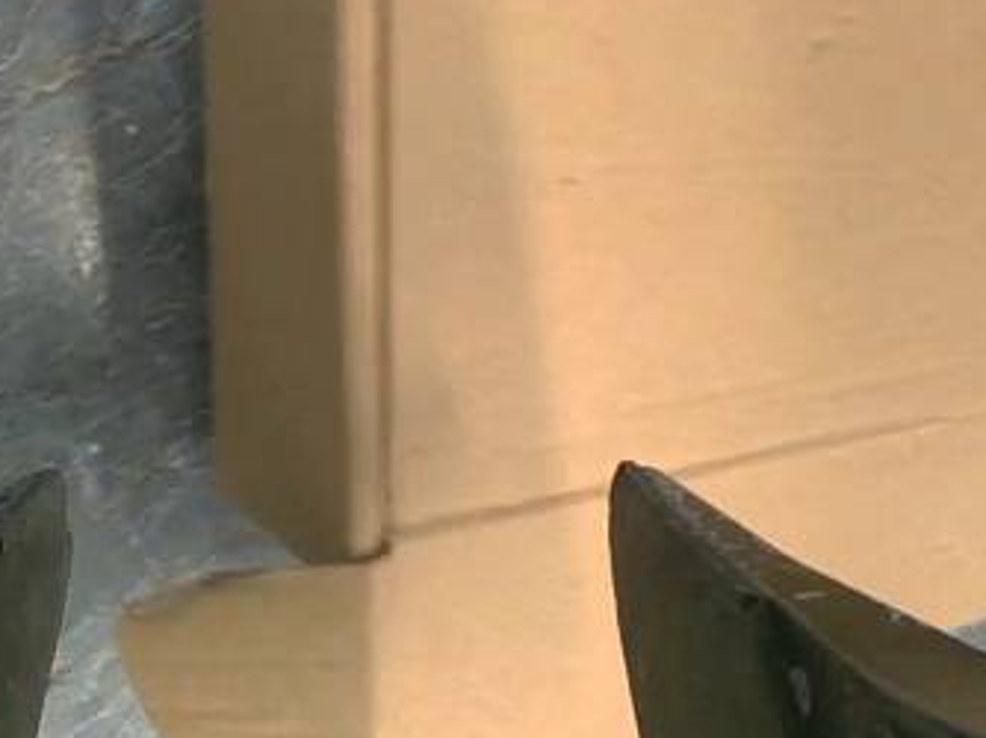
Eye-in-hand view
**Question:** I need to line up with the box near (689, 255). How far sideways? Measure in inches.
**Answer:** right: 2.3

**Question:** What distance along the pointing axis separates the jaws from the box near (689, 255)? Measure in inches. Leave out the unit.
**Answer:** 2.1

